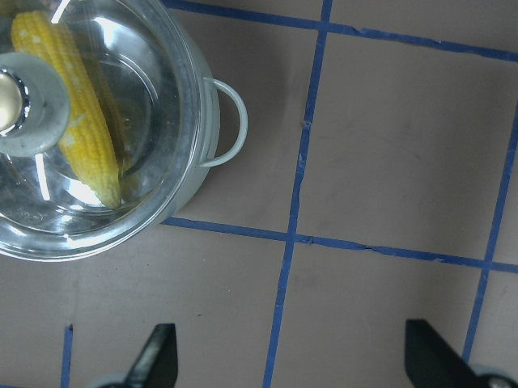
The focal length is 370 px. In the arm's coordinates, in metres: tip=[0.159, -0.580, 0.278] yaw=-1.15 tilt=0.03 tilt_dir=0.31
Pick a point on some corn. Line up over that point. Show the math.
Corn: at (80, 150)
Spot straight below the gripper: (271, 229)
Error right in the image ≈ -0.171 m
Error up in the image ≈ 0.088 m
Image right, in the arm's axes = (cos(yaw), sin(yaw)) = (cos(-1.15), sin(-1.15)) = (0.408, -0.913)
Image up, in the arm's axes = (-sin(yaw), cos(yaw)) = (0.913, 0.408)
Move = error right × image right + error up × image up = -0.171 × (0.408, -0.913) + 0.088 × (0.913, 0.408) = (0.011, 0.192) m
New position = tip + move = (0.159, -0.580) + (0.011, 0.192) = (0.170, -0.388) m
Distance to move = √(0.011² + 0.192²) = 0.192 m
Lined up already (within 0.02 m)? 0.192 ≥ 0.02, so no
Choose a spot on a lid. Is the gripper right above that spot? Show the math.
Lid: at (129, 218)
Spot straight below the gripper: (271, 229)
Error right in the image ≈ -0.118 m
Error up in the image ≈ 0.031 m
Image right, in the arm's axes = (cos(yaw), sin(yaw)) = (cos(-1.15), sin(-1.15)) = (0.408, -0.913)
Image up, in the arm's axes = (-sin(yaw), cos(yaw)) = (0.913, 0.408)
Move = error right × image right + error up × image up = -0.118 × (0.408, -0.913) + 0.031 × (0.913, 0.408) = (-0.020, 0.120) m
New position = tip + move = (0.159, -0.580) + (-0.020, 0.120) = (0.139, -0.460) m
Distance to move = √((-0.020)² + 0.120²) = 0.122 m
Lined up (within 0.02 m)? 0.122 ≥ 0.02, so no
